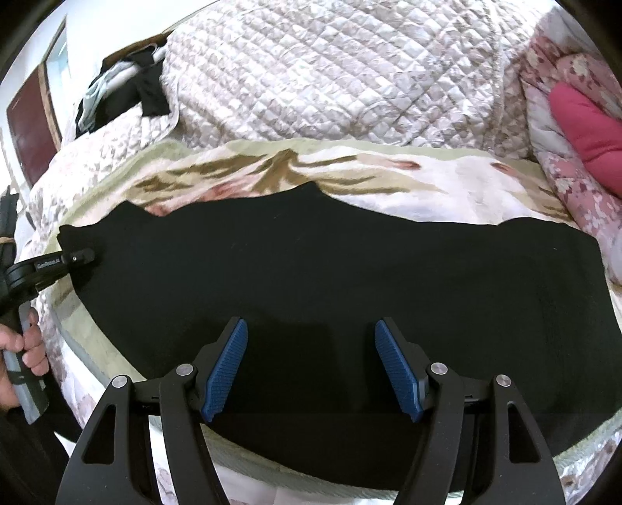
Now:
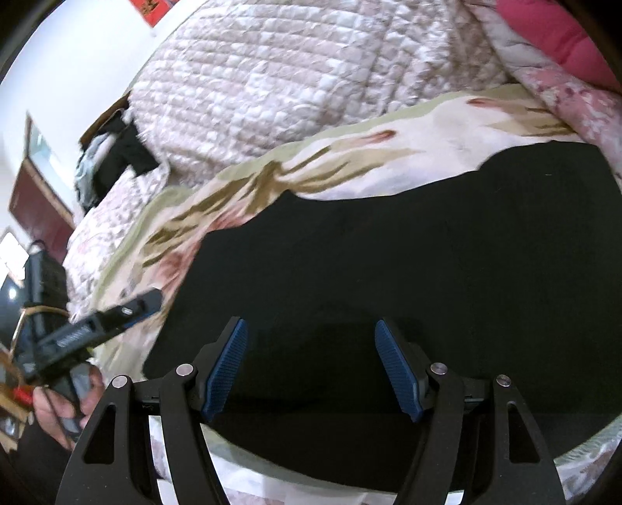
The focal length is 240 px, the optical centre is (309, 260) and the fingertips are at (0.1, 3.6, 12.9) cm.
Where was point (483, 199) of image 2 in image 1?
[502, 249]
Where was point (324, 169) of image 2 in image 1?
[347, 175]
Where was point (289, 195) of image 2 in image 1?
[312, 188]
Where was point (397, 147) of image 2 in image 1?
[423, 180]
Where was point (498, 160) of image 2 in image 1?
[517, 224]
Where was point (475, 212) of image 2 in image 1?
[495, 258]
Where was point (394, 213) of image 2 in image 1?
[419, 237]
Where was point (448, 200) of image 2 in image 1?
[473, 241]
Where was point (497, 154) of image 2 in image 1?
[516, 219]
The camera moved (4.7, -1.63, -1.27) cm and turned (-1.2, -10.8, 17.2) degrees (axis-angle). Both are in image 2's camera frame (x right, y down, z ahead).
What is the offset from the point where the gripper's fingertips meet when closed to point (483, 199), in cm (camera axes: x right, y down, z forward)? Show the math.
Same point in image 1: (502, 249)
Lens distortion: too large to triangulate
Estimated depth ≈ 11.7 cm
Right of the camera ≈ 10.8 cm
Down from the camera ≈ -3.8 cm
From the fingertips = (right, down, depth) - fingertips = (10.8, -3.8, 11.7) - (0.1, 3.6, 12.9) = (10.7, -7.4, -1.2) cm
Between the fingers? no
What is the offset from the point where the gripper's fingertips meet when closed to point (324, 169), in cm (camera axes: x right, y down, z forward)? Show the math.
Same point in image 1: (347, 175)
Lens distortion: small
With the camera's turn undone = (347, 175) rotated by (1.2, 10.8, -17.2) degrees = (366, 151)
Shift in x = 366 - 324 = 42 px
Pixels from centre = 366 - 309 = 57 px
Depth = (focal length * move right - pixels from centre * move ahead) / shift = (240 * 4.7 - 57 * (-1.27)) / 42 = (1128 - (-72.39)) / 42 = 1200.39 / 42 = 28.6 cm
Right of the camera ≈ 1.8 cm
Down from the camera ≈ -11.4 cm
From the fingertips = (right, down, depth) - fingertips = (1.8, -11.4, 28.6) - (0.1, 3.6, 12.9) = (1.7, -15.0, 15.7) cm
Between the fingers? no
